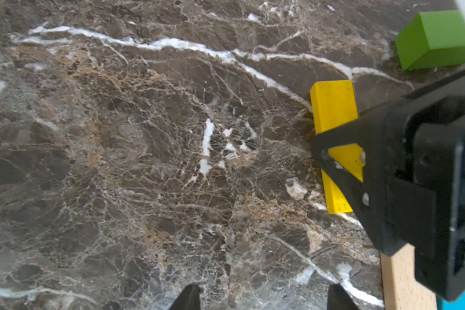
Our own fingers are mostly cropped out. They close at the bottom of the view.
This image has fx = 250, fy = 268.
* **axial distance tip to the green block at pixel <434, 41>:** 0.14 meters
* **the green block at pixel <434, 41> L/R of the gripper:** Right
